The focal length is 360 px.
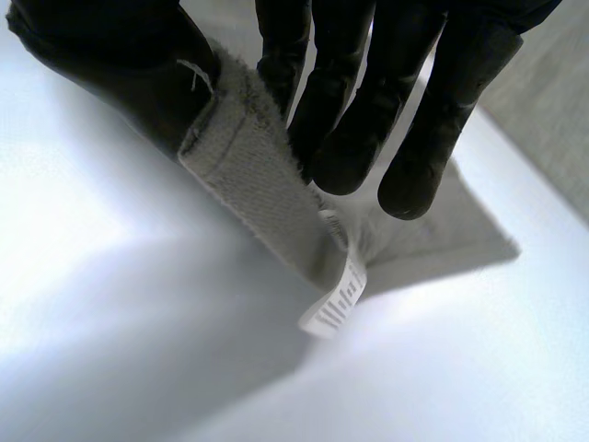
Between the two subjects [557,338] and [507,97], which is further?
[507,97]

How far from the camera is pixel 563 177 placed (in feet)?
1.846

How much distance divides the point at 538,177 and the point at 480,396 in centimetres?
43.8

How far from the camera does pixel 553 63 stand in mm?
554

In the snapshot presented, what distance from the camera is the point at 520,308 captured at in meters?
0.356

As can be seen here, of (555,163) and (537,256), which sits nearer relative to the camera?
(537,256)

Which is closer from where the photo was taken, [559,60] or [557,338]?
[557,338]

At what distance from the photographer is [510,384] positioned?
298mm

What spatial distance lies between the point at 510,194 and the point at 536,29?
0.944 ft

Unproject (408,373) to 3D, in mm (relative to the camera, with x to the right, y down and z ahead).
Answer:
(87, 115, 268)

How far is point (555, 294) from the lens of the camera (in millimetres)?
394

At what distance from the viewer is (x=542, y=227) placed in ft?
1.573

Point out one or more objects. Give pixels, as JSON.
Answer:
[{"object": "white label", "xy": [336, 299]}]

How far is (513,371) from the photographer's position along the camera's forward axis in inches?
12.07

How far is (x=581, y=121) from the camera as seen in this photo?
21.14 inches

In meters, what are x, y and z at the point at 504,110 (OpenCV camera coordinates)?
(0.365, -0.183, 0.614)

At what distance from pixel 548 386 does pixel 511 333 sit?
4.8 cm

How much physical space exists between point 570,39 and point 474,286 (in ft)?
1.480
